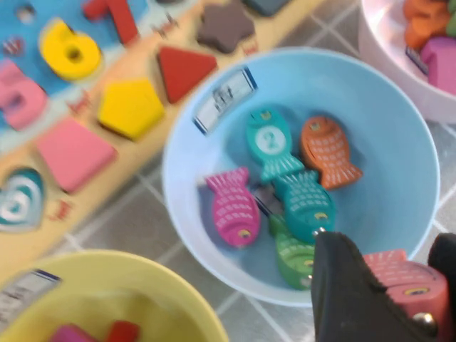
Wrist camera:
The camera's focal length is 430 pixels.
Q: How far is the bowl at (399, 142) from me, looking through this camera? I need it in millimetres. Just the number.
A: 213
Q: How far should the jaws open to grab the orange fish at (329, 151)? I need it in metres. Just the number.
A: 0.026
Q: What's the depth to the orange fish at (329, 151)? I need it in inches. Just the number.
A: 9.0
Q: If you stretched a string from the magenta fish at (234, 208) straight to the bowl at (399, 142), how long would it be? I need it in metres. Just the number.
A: 0.087
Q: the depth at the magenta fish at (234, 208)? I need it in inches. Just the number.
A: 8.6
